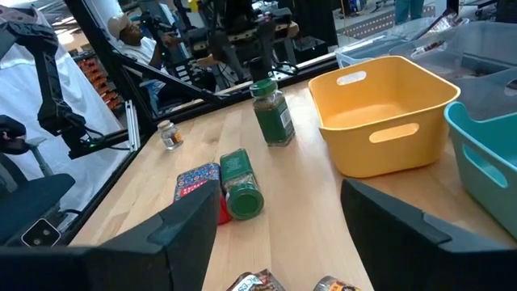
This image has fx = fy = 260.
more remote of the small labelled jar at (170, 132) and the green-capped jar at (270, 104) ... The small labelled jar
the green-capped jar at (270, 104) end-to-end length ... 114 mm
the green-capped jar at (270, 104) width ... 51 mm
